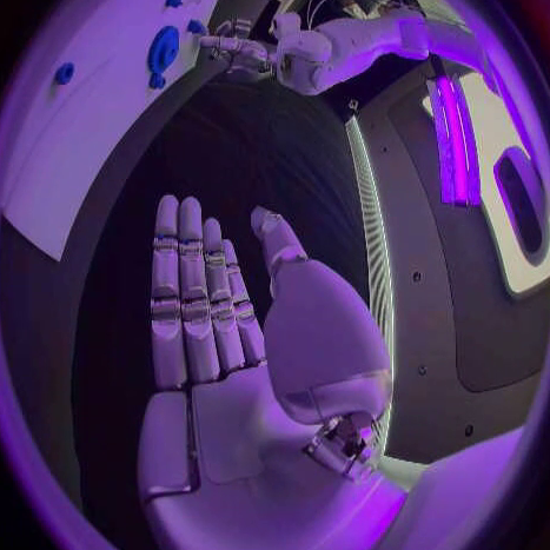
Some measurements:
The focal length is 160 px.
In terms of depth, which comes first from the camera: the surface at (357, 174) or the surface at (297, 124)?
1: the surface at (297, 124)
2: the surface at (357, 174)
1
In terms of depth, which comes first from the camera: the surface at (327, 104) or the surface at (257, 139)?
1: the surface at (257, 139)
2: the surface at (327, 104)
1
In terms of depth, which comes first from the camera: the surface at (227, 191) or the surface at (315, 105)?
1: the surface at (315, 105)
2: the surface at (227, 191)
2
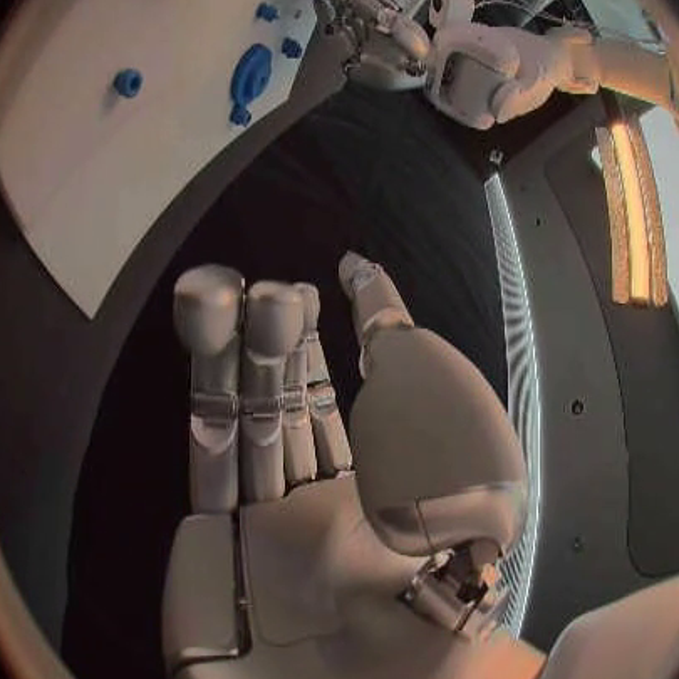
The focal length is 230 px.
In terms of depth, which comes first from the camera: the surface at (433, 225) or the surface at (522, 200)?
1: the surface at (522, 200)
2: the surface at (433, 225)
2
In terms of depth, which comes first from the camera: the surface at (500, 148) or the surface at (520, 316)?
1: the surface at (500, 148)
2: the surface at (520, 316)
2
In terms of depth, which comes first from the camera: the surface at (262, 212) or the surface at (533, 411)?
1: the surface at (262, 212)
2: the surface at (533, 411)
1
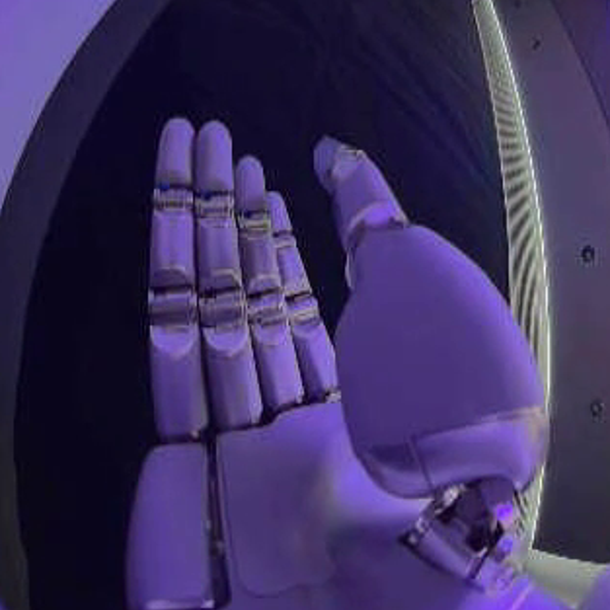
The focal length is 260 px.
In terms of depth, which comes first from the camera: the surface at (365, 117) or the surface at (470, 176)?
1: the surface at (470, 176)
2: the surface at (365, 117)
2
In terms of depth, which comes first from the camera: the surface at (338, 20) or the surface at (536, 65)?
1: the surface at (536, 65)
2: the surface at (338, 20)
2
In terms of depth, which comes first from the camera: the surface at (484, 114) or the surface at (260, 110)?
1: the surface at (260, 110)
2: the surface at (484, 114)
1
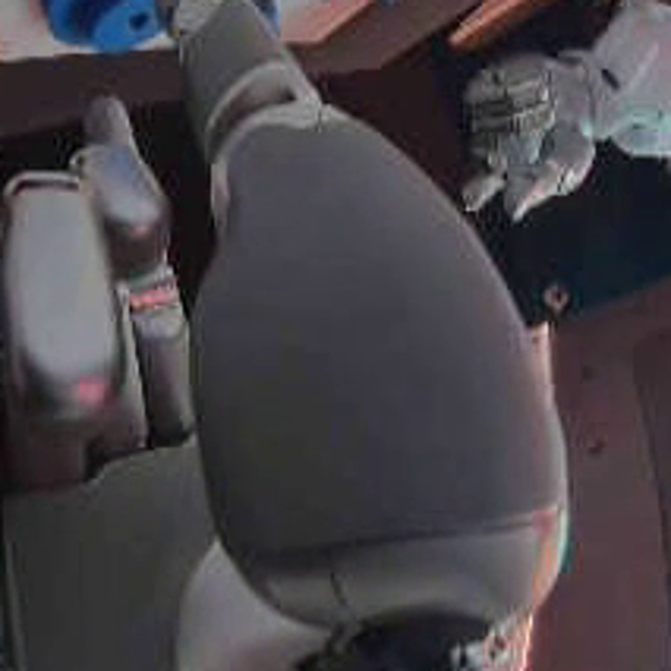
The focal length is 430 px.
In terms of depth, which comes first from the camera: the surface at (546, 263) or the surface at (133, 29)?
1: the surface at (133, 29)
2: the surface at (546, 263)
1
